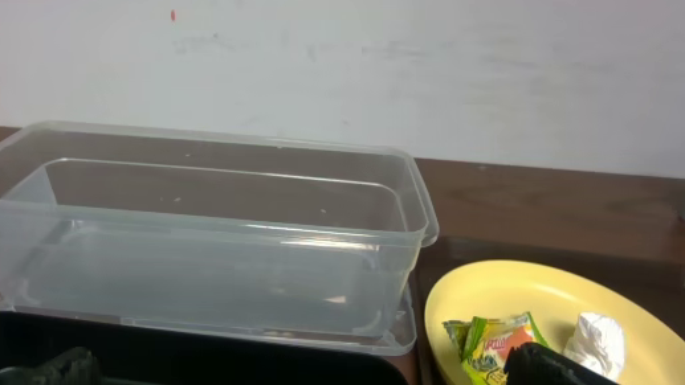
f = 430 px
Would shifting the gripper slightly rightward, as seen by the camera, bring it nearer to the snack wrapper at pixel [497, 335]?
Yes
Reading the photo left to right like a line of English text, do you come to the snack wrapper before or after the photo's centre?
After
